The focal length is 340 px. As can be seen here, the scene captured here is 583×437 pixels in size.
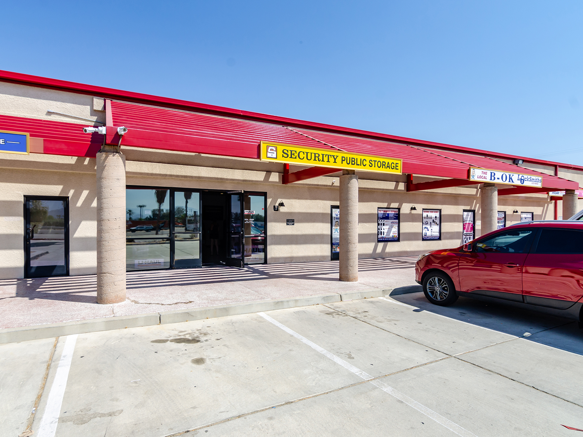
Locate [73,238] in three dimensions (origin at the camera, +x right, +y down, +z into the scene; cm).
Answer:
(-591, 54, 900)

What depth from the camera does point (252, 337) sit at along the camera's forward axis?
5180 millimetres

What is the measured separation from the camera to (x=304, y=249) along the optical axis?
40.8 ft

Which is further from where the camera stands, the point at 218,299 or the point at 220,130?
the point at 220,130

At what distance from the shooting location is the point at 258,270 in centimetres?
1047

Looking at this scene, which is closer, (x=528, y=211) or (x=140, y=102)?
(x=140, y=102)

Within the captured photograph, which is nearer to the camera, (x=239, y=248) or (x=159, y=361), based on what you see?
(x=159, y=361)

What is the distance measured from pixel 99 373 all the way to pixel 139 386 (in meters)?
0.66

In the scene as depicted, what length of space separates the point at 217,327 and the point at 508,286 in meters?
5.12

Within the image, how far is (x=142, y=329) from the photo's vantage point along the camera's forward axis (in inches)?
215

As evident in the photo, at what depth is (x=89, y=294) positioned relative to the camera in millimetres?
7062

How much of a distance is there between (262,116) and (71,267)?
7.38 meters

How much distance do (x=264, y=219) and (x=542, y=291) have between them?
7953 millimetres

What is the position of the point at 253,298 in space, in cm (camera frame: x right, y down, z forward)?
(-79, 165, 693)

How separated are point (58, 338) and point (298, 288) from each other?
474 centimetres

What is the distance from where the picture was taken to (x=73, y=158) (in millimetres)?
8628

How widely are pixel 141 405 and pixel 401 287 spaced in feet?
21.7

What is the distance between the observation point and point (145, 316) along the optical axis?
5.61 m

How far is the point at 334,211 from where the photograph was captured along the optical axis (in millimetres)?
12983

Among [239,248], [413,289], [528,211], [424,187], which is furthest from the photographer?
[528,211]

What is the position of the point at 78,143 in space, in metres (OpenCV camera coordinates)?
(-4.26, -1.49, 6.65)

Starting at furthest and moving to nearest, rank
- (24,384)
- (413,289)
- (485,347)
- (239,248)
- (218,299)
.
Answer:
(239,248), (413,289), (218,299), (485,347), (24,384)

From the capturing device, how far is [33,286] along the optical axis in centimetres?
772
